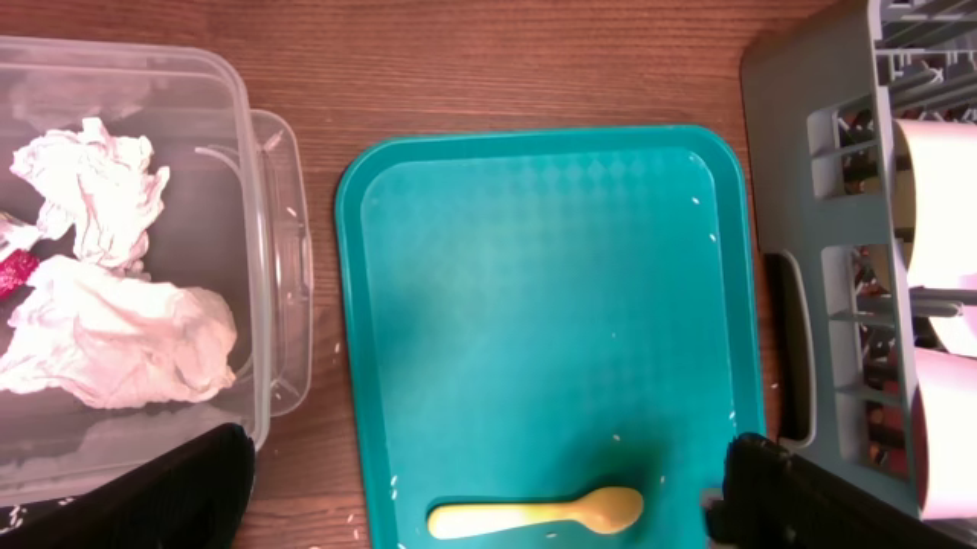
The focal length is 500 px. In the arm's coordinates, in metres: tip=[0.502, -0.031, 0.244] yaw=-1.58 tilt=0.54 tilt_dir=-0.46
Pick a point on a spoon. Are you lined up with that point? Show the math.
Spoon: at (608, 508)
Spot straight below the gripper: (395, 333)
Error right in the image ≈ 0.155 m
Error up in the image ≈ -0.132 m
Image right, in the arm's axes = (cos(yaw), sin(yaw)) = (cos(-1.58), sin(-1.58)) = (-0.009, -1.000)
Image up, in the arm's axes = (-sin(yaw), cos(yaw)) = (1.000, -0.009)
Move = error right · image right + error up · image up = 0.155 · (-0.009, -1.000) + (-0.132) · (1.000, -0.009) = (-0.133, -0.154) m
Goal = tip + move = (0.502, -0.031) + (-0.133, -0.154) = (0.369, -0.185) m
Distance to move = √((-0.133)² + (-0.154)²) = 0.203 m
Lined up (within 0.02 m)? 0.203 ≥ 0.02, so no
